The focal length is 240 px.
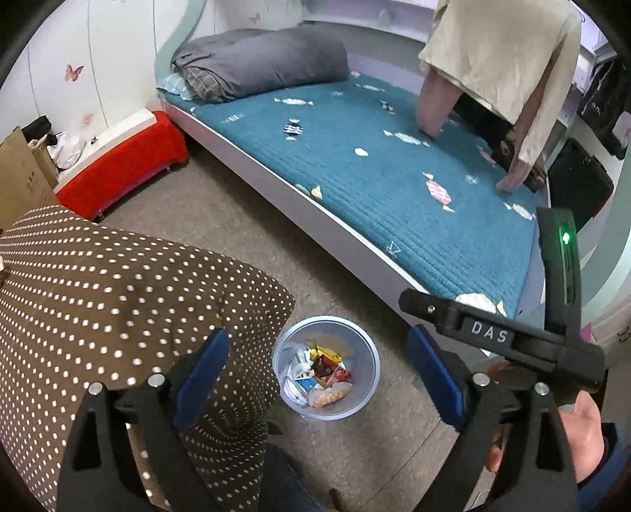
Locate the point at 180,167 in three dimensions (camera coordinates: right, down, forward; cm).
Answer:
(-83.8, -58.7, 123.4)

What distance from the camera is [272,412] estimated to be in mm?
661

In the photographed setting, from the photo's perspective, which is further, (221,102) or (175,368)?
(221,102)

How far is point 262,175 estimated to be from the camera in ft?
2.25

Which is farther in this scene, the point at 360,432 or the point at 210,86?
the point at 210,86

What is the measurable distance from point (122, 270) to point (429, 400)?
36.52 inches

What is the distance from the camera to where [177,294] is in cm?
15.8

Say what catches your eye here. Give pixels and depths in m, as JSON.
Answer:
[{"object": "trash bin", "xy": [326, 367], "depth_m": 0.700}]

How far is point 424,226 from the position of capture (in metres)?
0.52

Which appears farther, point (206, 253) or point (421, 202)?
point (421, 202)

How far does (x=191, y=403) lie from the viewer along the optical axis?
69 millimetres

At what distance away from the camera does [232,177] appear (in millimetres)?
1200

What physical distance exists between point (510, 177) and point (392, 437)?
97.9 centimetres

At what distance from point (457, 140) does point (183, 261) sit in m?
1.14

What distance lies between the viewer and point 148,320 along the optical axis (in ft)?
0.40

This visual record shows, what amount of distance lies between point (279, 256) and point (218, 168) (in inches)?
28.16

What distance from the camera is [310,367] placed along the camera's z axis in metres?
0.70

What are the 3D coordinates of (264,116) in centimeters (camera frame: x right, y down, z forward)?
(-19.7, -55.4, 78.2)
